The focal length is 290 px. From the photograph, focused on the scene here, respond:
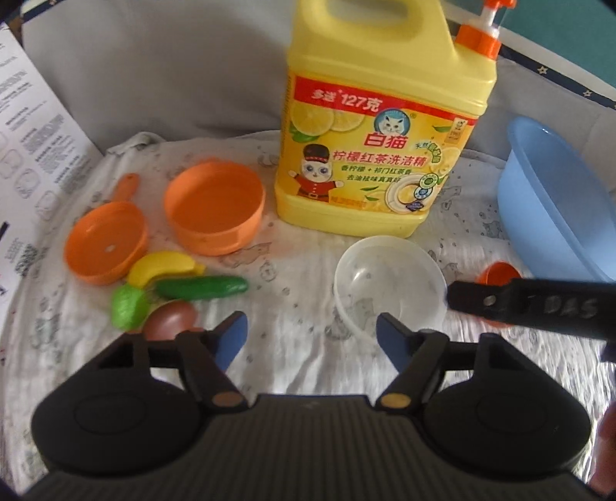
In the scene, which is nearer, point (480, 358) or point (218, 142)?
point (480, 358)

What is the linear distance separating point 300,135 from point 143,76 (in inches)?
10.79

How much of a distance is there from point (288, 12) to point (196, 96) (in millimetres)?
158

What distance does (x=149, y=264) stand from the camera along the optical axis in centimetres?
20.4

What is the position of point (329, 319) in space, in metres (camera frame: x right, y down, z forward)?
(0.015, 0.057, 0.222)

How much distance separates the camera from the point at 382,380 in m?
0.197

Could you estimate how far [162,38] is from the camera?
24.5 centimetres

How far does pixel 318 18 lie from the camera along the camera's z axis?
5.18 inches

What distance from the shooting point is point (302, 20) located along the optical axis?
132 mm

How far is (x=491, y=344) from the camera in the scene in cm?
8.1

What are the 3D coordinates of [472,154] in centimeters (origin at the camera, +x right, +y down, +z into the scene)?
(22.7, -12.9, 33.8)

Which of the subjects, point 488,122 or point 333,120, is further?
point 488,122

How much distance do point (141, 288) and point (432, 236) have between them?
0.280 m

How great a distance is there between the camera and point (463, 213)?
0.309m

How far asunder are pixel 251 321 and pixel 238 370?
40 mm

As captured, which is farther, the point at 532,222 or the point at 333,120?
the point at 532,222

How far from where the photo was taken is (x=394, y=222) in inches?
9.95
